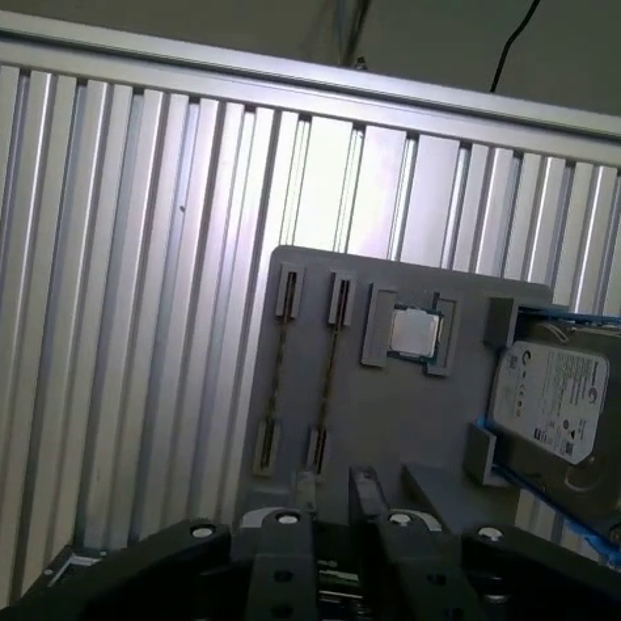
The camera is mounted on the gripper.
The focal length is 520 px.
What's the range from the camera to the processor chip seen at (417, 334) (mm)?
361mm from the camera.
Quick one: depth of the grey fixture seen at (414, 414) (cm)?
Maybe 37.3cm.
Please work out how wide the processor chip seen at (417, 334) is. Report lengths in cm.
Probably around 3.2cm.
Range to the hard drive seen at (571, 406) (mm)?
It's roughly 277mm from the lens.
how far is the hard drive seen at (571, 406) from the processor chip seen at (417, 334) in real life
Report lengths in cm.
Around 11.2cm, point to point.
